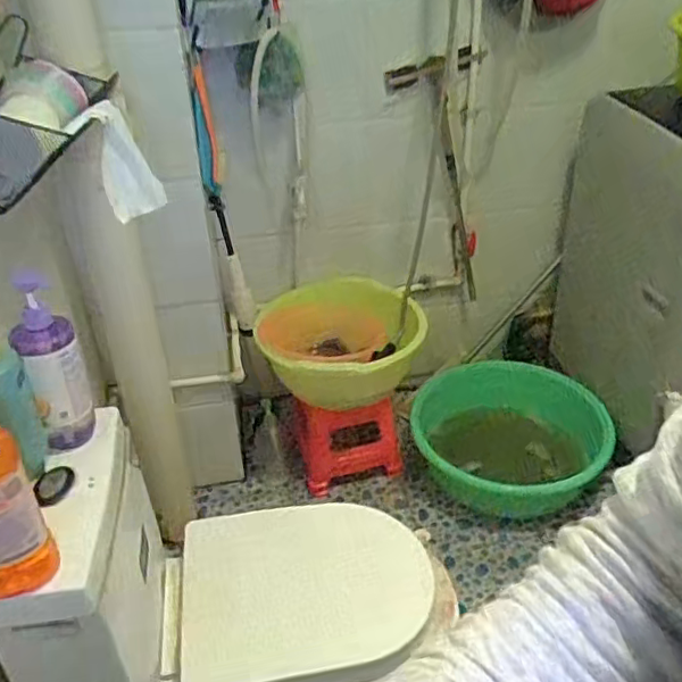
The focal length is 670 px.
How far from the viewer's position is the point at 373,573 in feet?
3.905

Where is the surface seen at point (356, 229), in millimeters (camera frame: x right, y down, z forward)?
(47, -340, 2037)

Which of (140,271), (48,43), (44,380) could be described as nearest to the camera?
(44,380)

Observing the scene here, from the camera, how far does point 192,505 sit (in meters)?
1.962

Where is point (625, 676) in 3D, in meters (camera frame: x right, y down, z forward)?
(0.130, 0.154, 0.308)

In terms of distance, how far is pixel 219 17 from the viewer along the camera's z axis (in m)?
1.431

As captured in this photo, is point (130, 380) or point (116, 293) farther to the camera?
point (130, 380)

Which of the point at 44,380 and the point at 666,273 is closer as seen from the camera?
the point at 44,380

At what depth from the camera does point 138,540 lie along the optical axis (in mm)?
1062

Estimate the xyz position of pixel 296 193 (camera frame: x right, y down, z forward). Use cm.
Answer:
(-12.6, -41.2, 187.8)

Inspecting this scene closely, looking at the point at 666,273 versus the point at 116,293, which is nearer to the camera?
the point at 116,293

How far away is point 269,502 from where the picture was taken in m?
2.038

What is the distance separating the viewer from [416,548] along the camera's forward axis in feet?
4.068

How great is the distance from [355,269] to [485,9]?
818 mm

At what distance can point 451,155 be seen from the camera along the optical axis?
203.6 centimetres

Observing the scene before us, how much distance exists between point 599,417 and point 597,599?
72.22 inches

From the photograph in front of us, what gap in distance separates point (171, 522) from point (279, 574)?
32.26 inches

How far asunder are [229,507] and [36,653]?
1.044 m

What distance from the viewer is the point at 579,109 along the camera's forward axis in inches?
75.50

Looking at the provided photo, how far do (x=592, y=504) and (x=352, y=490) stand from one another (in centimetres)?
69.2

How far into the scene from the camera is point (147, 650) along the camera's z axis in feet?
3.498

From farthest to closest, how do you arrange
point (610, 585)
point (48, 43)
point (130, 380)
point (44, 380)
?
point (130, 380) > point (48, 43) > point (44, 380) > point (610, 585)

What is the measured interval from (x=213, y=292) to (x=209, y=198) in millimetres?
244
